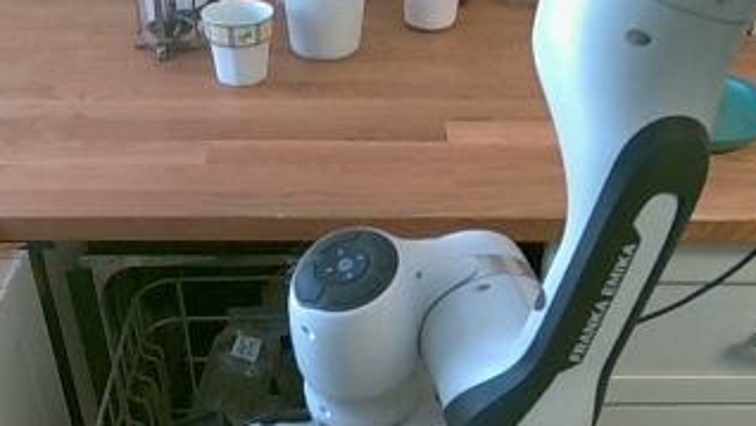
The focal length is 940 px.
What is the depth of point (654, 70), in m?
0.476
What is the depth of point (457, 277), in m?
0.617
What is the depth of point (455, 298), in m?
0.613
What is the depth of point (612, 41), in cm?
47.9
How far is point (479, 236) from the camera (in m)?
0.641
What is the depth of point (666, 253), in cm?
52.1
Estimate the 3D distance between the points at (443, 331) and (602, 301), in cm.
11.8
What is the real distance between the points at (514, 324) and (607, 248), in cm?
9.7
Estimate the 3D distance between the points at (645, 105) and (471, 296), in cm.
17.4
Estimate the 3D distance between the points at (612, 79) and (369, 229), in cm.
18.7
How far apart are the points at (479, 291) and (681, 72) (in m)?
0.188
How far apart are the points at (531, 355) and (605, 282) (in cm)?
6.3
